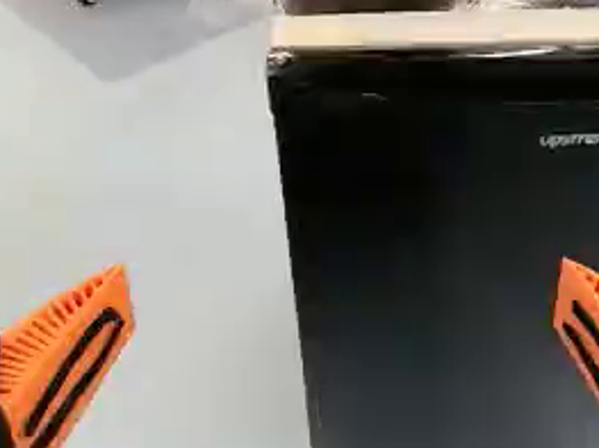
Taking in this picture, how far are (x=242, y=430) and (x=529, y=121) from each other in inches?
31.79

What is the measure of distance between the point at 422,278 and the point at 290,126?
0.214m

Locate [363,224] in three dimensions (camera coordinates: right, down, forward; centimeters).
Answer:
(5.6, 0.0, 47.0)

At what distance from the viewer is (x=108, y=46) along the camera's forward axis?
200.4 centimetres

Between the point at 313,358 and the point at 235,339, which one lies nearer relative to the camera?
the point at 313,358

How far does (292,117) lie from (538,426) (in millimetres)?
611

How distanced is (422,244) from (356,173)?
0.105 metres

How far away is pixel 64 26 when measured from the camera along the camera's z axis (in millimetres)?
2141

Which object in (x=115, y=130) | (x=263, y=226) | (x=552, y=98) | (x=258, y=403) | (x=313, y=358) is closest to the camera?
(x=552, y=98)

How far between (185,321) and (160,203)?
0.369 metres

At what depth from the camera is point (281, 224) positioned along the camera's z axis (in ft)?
4.385

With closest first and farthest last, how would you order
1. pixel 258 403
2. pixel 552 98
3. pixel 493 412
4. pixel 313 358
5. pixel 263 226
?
pixel 552 98
pixel 313 358
pixel 493 412
pixel 258 403
pixel 263 226

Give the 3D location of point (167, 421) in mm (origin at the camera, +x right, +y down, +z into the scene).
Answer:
(-230, 346, 1035)

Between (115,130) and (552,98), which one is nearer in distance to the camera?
(552,98)

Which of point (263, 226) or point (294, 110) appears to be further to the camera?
point (263, 226)

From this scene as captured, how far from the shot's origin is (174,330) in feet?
3.801

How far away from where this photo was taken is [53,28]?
2.132 metres

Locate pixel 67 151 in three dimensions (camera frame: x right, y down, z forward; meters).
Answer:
(-0.656, -0.211, 1.590)

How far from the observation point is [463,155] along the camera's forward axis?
0.409m

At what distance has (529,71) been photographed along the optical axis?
368mm

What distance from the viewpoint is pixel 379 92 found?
37.6cm

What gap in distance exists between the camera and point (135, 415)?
41.30 inches

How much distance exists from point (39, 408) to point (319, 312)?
43.7 centimetres
